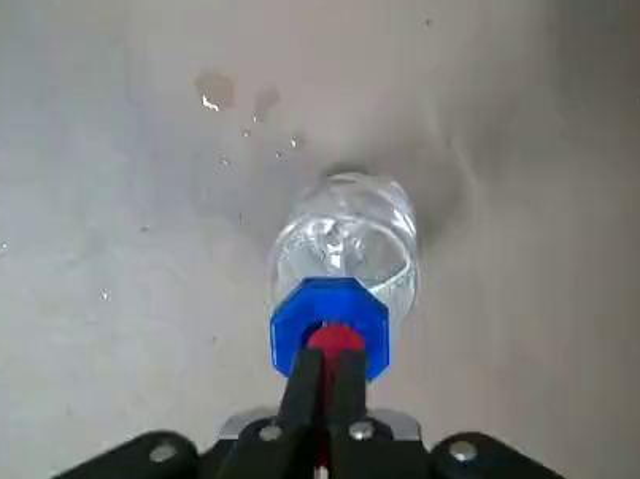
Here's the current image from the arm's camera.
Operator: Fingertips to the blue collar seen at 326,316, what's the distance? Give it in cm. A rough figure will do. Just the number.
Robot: 2
